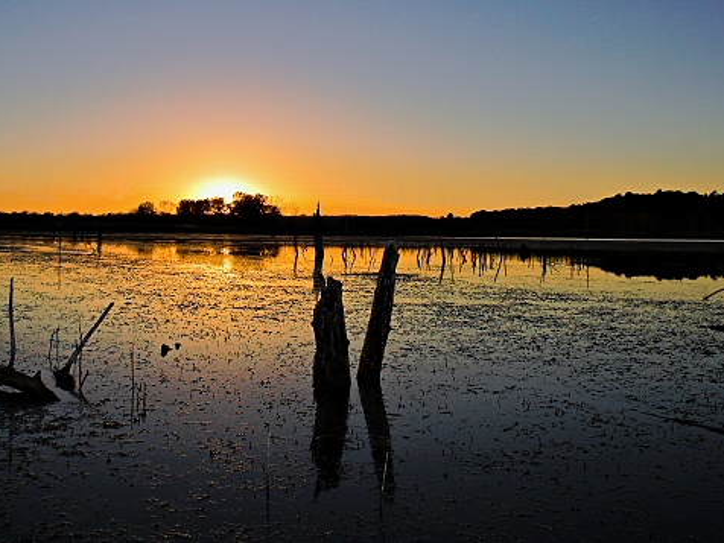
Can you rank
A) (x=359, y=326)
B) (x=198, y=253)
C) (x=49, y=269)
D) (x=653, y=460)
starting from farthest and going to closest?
(x=198, y=253), (x=49, y=269), (x=359, y=326), (x=653, y=460)

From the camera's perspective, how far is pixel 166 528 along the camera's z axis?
18.0 ft

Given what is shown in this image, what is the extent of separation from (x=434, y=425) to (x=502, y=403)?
137cm

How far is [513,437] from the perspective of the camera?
7943mm

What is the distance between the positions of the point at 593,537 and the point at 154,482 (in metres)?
3.59

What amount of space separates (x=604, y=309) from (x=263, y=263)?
74.0ft

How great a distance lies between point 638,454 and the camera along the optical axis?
746 centimetres

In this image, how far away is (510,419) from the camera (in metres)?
8.65

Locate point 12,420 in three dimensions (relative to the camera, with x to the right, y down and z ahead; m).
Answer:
(-3.78, 1.62, 8.06)

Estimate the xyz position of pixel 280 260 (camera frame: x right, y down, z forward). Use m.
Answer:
(-4.61, -0.60, 42.22)

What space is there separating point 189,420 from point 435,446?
276cm

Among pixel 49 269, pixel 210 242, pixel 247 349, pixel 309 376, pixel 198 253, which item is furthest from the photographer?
pixel 210 242

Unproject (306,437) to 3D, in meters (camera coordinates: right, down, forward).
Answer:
(-0.58, 1.73, 7.77)

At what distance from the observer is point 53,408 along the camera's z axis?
28.3ft

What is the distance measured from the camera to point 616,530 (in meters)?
5.64

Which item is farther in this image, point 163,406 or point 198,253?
point 198,253

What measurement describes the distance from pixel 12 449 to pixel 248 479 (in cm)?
242

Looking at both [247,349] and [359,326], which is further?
[359,326]

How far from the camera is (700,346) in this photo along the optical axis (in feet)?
45.6

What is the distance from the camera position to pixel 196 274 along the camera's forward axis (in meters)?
30.0

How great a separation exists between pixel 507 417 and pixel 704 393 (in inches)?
126

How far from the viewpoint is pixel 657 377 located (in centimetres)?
1097

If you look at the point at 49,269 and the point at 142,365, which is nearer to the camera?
the point at 142,365
